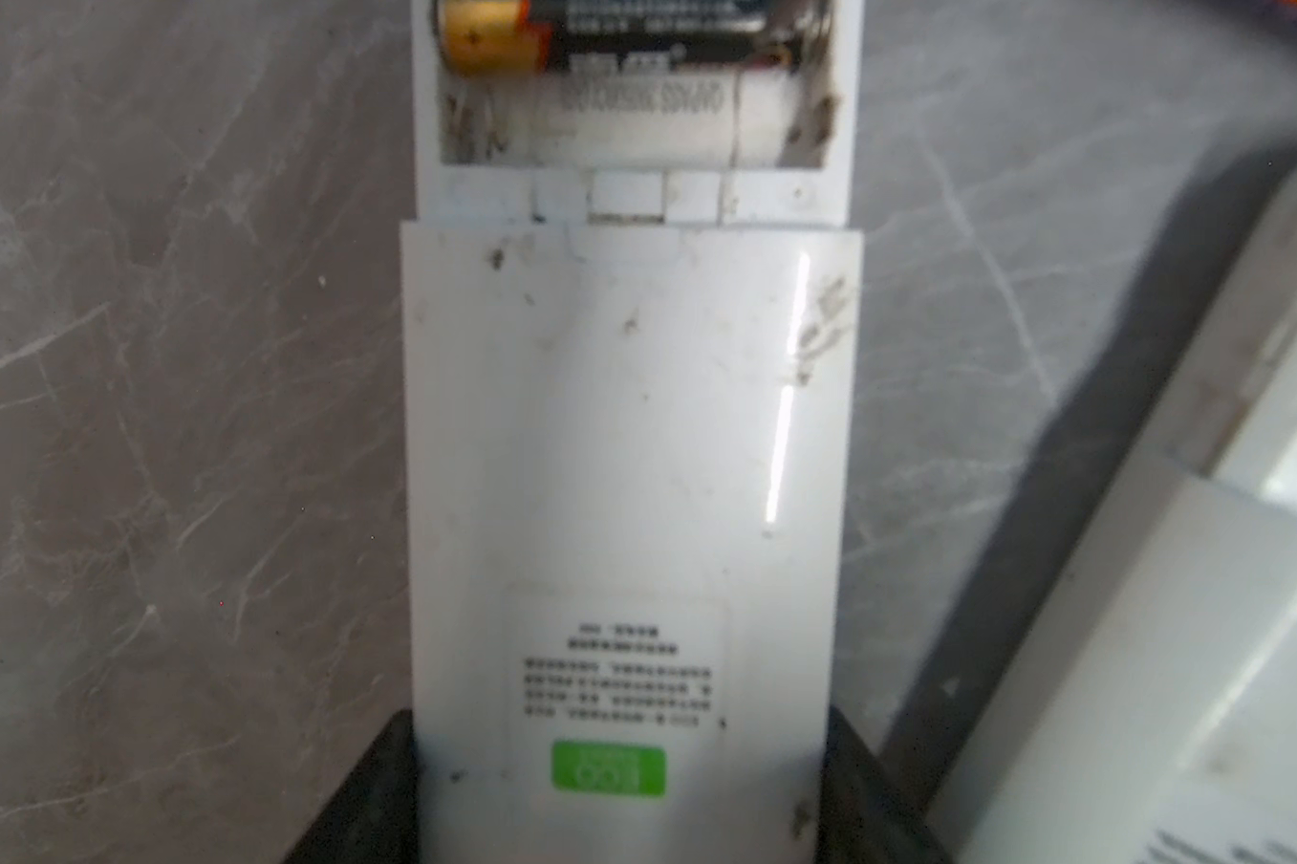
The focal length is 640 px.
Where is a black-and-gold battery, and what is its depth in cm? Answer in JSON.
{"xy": [520, 21], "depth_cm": 7.4}
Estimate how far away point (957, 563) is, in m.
0.087
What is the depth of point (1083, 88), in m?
0.074
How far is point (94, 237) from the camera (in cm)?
14.2
